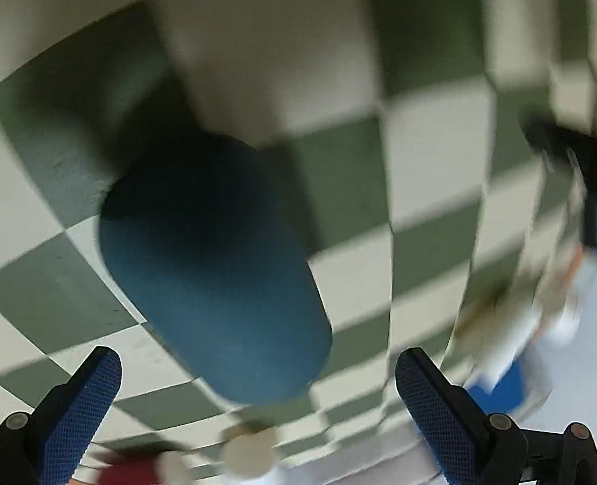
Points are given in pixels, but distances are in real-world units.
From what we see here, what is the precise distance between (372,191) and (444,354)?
303 mm

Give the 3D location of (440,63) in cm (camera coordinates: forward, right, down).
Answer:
(16.3, 8.7, -10.4)

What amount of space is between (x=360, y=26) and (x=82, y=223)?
0.585ft

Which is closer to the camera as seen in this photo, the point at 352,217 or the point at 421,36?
the point at 421,36

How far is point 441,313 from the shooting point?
0.32 meters

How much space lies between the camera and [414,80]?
0.17m

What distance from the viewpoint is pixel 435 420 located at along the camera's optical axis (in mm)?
82

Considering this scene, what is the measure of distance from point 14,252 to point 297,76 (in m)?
0.19

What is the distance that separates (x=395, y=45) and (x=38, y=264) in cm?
23.9

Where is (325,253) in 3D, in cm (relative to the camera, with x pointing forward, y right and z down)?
(21.7, 1.8, 0.7)

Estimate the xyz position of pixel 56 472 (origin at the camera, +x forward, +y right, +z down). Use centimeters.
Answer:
(5.1, -5.9, 5.9)

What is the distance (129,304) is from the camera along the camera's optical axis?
0.624 feet

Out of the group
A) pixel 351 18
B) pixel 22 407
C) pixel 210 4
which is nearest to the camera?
pixel 210 4

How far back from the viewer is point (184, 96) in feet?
0.44

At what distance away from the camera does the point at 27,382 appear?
201mm

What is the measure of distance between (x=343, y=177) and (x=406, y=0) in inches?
4.36

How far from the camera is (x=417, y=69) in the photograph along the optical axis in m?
0.16

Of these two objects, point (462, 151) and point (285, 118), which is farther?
point (462, 151)

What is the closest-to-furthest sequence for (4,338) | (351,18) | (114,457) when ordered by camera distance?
(351,18) → (4,338) → (114,457)

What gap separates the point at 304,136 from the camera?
0.545 feet

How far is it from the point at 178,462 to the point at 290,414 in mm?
176

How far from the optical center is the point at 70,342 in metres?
0.19

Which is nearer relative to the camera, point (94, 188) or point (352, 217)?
point (94, 188)
